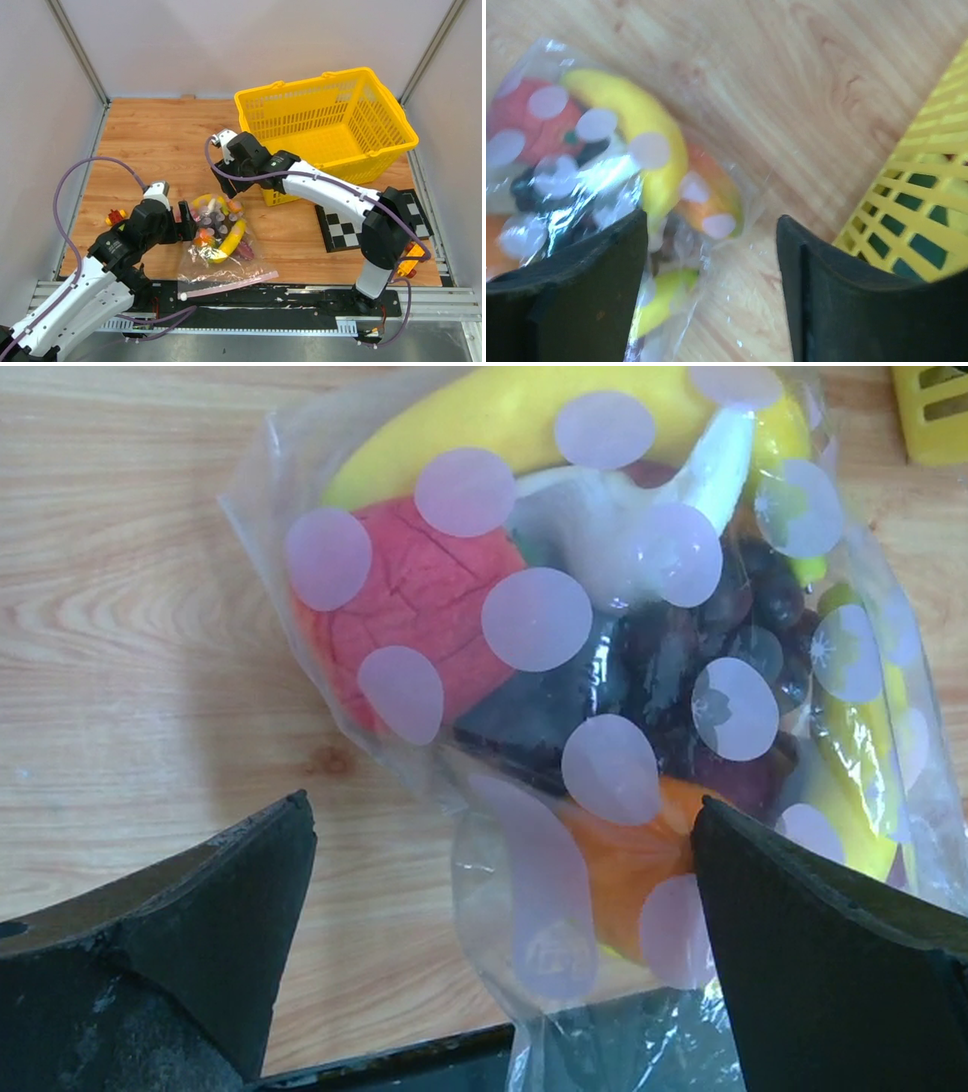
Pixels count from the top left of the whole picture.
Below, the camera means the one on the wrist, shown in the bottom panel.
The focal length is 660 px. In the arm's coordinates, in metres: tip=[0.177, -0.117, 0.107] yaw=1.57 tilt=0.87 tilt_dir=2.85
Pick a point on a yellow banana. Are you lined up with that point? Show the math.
Yellow banana: at (462, 412)
Where the gripper would land, going straight down: (490, 804)
Error right in the picture ≈ -0.003 m
Error up in the picture ≈ 0.100 m
Picture right, in the arm's axes = (cos(yaw), sin(yaw)) = (cos(1.57), sin(1.57)) = (0.001, 1.000)
Picture up, in the arm's axes = (-sin(yaw), cos(yaw)) = (-1.000, 0.001)
Move = error right × picture right + error up × picture up = -0.003 × (0.001, 1.000) + 0.100 × (-1.000, 0.001) = (-0.100, -0.003) m
New position = tip + move = (0.177, -0.117) + (-0.100, -0.003) = (0.077, -0.120) m
Length of the move = √((-0.100)² + (-0.003)²) = 0.100 m
Lined up (within 0.02 m)? 0.100 ≥ 0.02, so no
